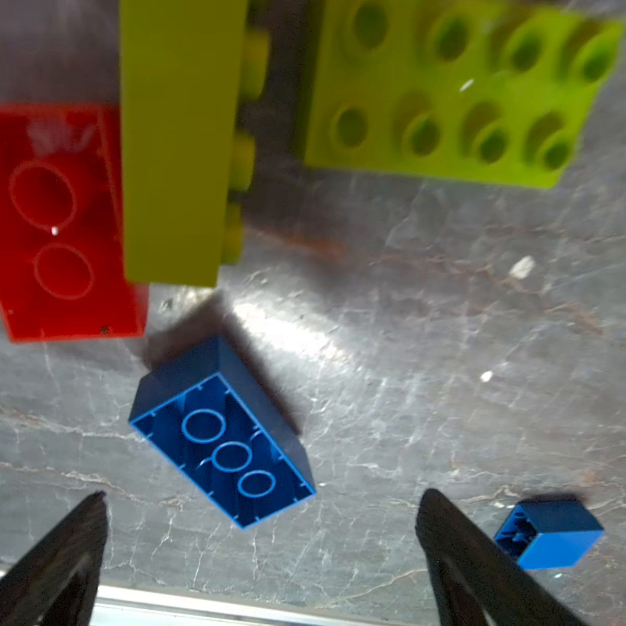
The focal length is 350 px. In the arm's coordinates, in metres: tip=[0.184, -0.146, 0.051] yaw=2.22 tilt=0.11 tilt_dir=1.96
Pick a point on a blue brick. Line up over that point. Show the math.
Blue brick: at (205, 413)
Where the gripper would land: (251, 437)
Offset right in the image ≈ -0.015 m
Offset up in the image ≈ 0.007 m
Image right, in the arm's axes = (cos(yaw), sin(yaw)) = (cos(2.22), sin(2.22)) = (-0.605, 0.797)
Image up, in the arm's axes = (-sin(yaw), cos(yaw)) = (-0.797, -0.605)
Move = offset right × image right + offset up × image up = -0.015 × (-0.605, 0.797) + 0.007 × (-0.797, -0.605) = (0.003, -0.016) m
New position = tip + move = (0.184, -0.146) + (0.003, -0.016) = (0.187, -0.162) m
Distance to move = √(0.003² + (-0.016)²) = 0.016 m
Already lined up (within 0.02 m)? 0.016 < 0.02, so yes
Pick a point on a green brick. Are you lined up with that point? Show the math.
Green brick: at (449, 89)
Where the gripper would land: (251, 437)
Offset right in the image ≈ 0.042 m
Offset up in the image ≈ 0.093 m
Image right, in the arm's axes = (cos(yaw), sin(yaw)) = (cos(2.22), sin(2.22)) = (-0.605, 0.797)
Image up, in the arm's axes = (-sin(yaw), cos(yaw)) = (-0.797, -0.605)
Move = offset right × image right + offset up × image up = 0.042 × (-0.605, 0.797) + 0.093 × (-0.797, -0.605) = (-0.100, -0.023) m
New position = tip + move = (0.184, -0.146) + (-0.100, -0.023) = (0.084, -0.169) m
Distance to move = √((-0.100)² + (-0.023)²) = 0.103 m
Lined up (within 0.02 m)? 0.103 ≥ 0.02, so no
